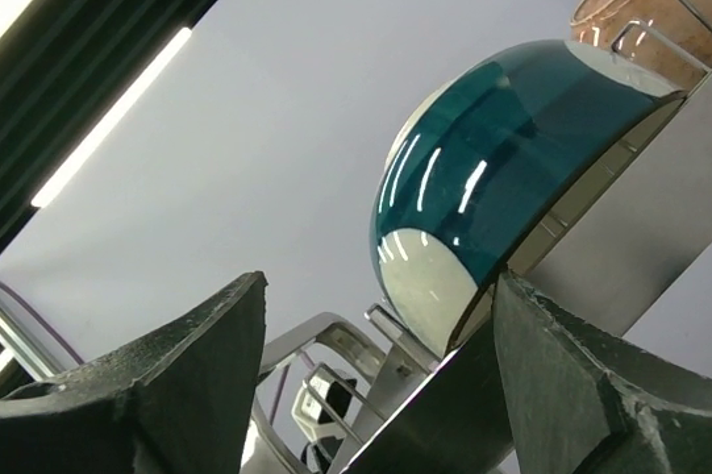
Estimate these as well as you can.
**Question:** the blue-patterned bowl, width
Give it in cm.
**Answer:** 5.4 centimeters

**Question:** how long is the thing, the blue-patterned bowl
Give it in cm.
**Answer:** 9.3 centimeters.

